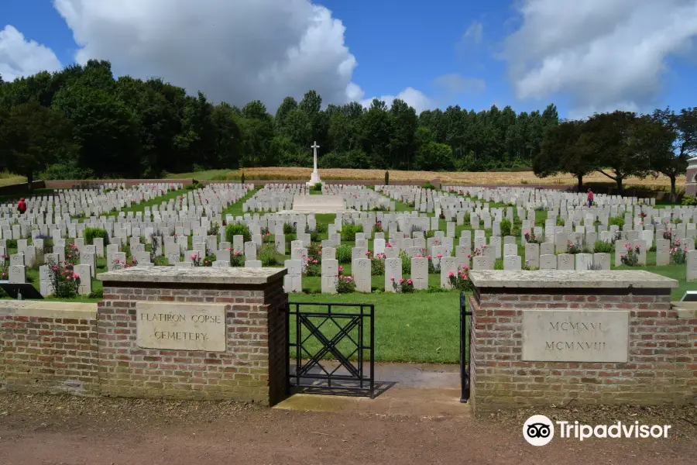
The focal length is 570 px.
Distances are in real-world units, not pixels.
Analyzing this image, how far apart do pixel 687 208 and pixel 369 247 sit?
15193 mm

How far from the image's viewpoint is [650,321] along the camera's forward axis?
182 inches

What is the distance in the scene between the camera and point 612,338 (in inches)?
183

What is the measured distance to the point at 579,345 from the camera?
4684 mm

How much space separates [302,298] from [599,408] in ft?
19.6

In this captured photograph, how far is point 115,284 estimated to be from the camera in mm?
5203

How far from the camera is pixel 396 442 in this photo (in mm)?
4352

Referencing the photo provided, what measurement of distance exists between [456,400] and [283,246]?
1036cm

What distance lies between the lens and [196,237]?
45.8ft

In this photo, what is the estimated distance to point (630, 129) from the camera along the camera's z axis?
3753cm

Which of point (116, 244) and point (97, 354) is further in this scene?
point (116, 244)

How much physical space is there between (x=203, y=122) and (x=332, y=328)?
68.7 m

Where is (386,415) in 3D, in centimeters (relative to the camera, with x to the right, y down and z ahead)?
(33, 158, 492)

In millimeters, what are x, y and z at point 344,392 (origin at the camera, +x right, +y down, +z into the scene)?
(-41, 1554, 5516)

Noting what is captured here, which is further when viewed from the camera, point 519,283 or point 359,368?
point 359,368

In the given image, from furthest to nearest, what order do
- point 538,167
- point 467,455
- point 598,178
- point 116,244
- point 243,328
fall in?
point 598,178
point 538,167
point 116,244
point 243,328
point 467,455

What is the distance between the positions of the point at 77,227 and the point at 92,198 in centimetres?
1846

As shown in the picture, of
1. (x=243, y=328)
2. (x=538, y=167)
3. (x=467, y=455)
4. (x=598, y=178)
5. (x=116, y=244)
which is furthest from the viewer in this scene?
(x=598, y=178)

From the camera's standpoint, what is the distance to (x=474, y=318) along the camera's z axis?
191 inches

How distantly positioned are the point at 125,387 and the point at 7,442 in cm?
105

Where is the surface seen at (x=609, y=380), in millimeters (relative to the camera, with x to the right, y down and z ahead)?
(2161, 1223, 4707)

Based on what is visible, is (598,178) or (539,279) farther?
(598,178)

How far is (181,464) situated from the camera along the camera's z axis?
4.05 metres
